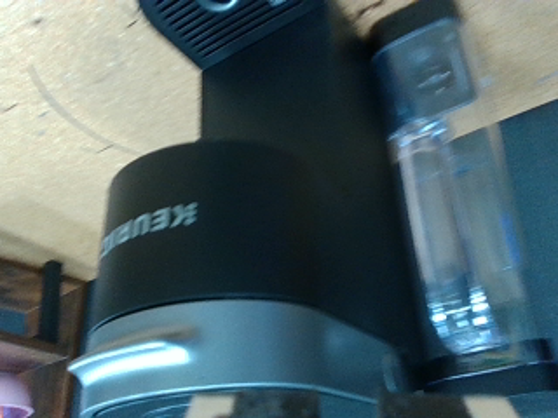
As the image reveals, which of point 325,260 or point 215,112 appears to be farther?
point 215,112

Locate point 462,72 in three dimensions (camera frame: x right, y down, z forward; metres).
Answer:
(0.134, -0.104, 0.410)

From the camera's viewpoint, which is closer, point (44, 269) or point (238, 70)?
point (238, 70)

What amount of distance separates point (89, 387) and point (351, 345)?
11.7 cm

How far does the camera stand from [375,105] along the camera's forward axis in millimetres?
419

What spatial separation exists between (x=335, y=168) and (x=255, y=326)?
0.14m

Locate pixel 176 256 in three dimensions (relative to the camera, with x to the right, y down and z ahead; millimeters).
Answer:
(-47, 21, 224)

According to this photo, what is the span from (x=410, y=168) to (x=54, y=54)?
318 mm

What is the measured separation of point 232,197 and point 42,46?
30.3cm

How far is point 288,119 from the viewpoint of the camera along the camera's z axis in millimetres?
364

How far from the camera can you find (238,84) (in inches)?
16.06

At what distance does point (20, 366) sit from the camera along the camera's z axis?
75.5cm

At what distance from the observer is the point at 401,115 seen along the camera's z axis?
422 mm

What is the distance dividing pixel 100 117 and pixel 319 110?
273mm

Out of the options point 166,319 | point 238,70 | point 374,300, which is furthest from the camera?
point 238,70

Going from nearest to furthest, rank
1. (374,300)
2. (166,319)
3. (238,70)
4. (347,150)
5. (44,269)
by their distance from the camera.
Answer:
(166,319)
(374,300)
(347,150)
(238,70)
(44,269)

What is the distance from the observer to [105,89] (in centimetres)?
49.6

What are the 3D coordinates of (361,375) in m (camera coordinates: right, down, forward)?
(0.035, 0.081, 0.257)

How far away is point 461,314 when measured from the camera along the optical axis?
288 mm

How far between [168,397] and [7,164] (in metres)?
0.48

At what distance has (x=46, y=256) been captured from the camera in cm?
79.5

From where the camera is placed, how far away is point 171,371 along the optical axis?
20.2 cm

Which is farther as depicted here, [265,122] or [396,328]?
[265,122]
